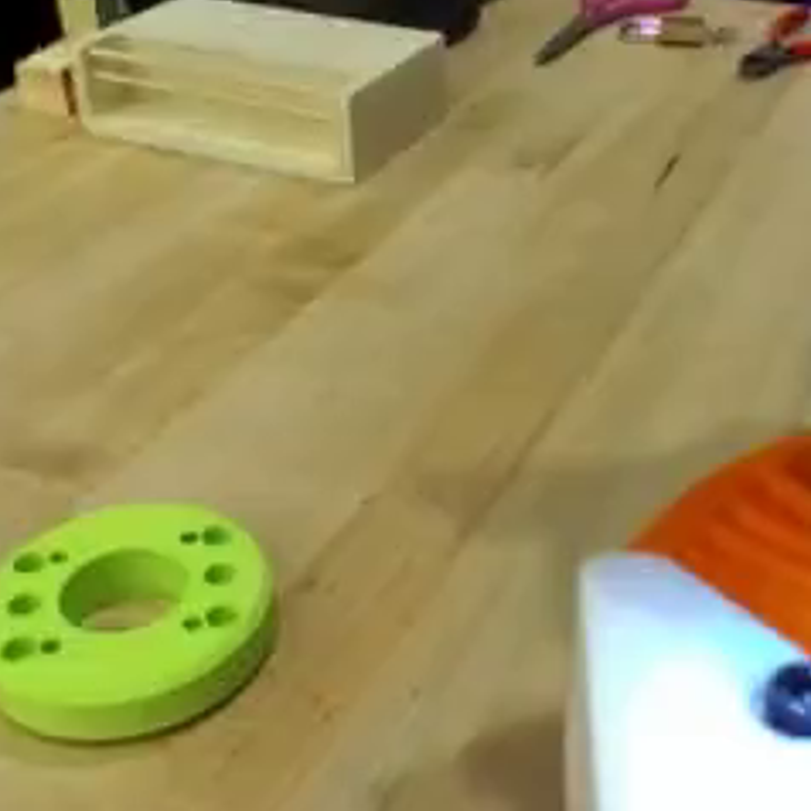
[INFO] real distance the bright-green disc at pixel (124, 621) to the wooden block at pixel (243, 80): 382 millimeters
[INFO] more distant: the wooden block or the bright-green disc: the wooden block
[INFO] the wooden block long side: 215 millimeters
